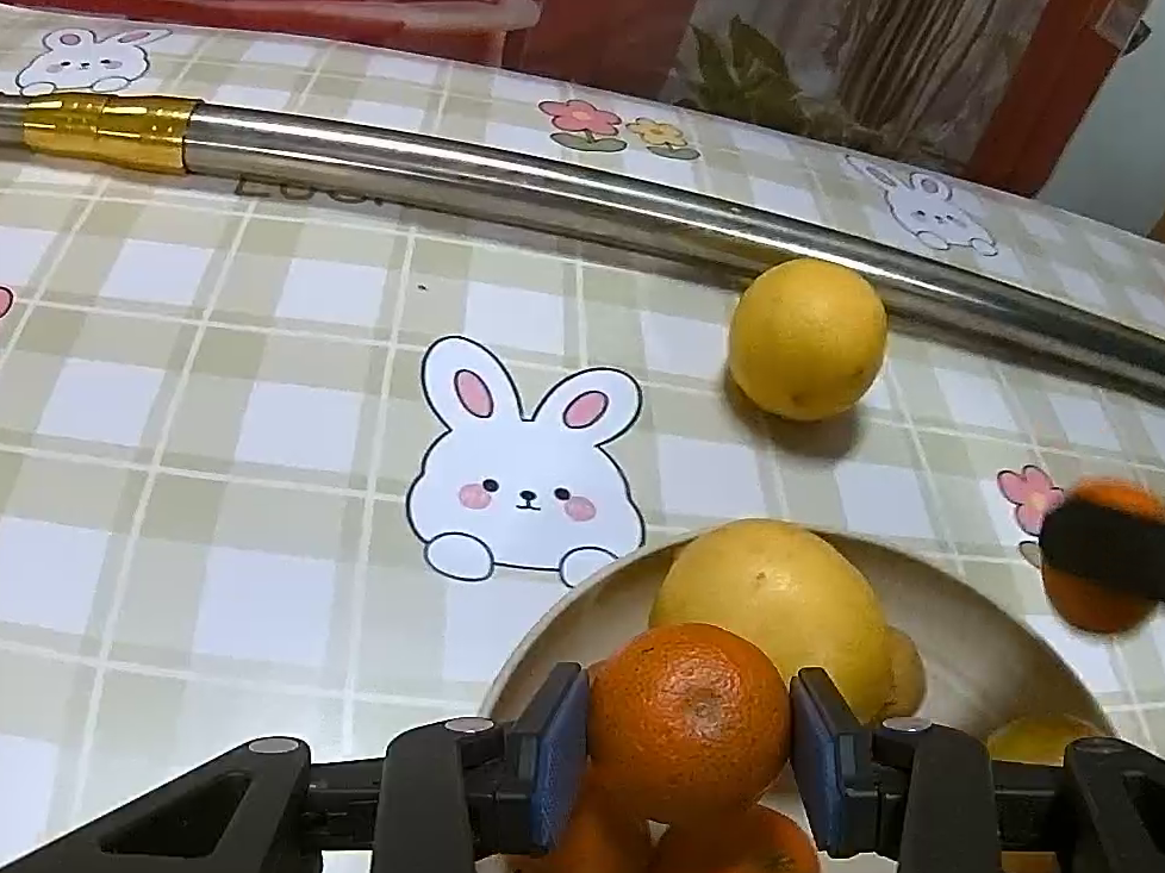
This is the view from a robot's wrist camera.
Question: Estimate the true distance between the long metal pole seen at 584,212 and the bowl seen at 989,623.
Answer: about 21.0 cm

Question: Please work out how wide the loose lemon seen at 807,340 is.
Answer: about 5.4 cm

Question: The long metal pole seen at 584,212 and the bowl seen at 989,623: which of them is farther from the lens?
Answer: the long metal pole

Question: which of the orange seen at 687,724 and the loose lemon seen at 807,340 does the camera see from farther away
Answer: the loose lemon

